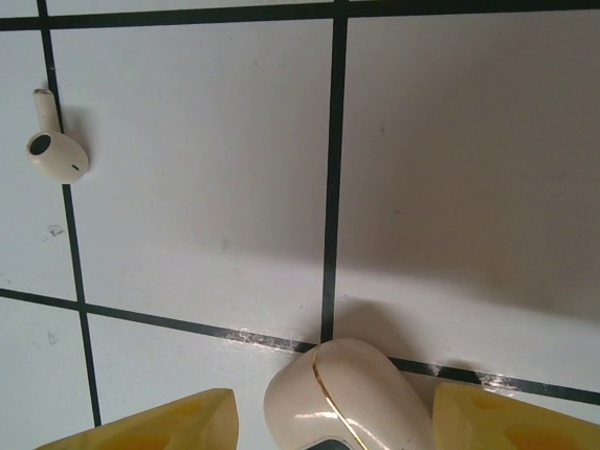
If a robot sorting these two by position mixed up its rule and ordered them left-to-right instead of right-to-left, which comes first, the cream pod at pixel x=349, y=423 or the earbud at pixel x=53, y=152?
The earbud.

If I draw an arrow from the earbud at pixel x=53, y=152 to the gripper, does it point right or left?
Right.

